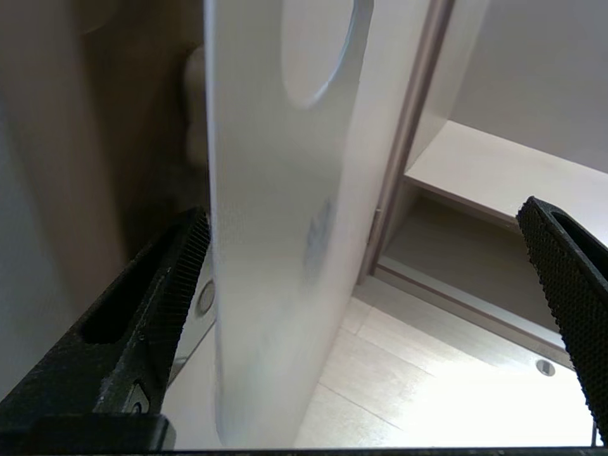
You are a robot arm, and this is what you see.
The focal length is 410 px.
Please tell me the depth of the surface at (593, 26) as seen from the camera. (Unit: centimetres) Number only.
109.1
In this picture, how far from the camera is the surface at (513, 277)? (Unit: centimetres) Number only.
131.7
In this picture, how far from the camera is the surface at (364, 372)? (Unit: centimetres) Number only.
107.8
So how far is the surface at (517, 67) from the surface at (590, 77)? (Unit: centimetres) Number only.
20.3
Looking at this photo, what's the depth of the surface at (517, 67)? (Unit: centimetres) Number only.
123.1
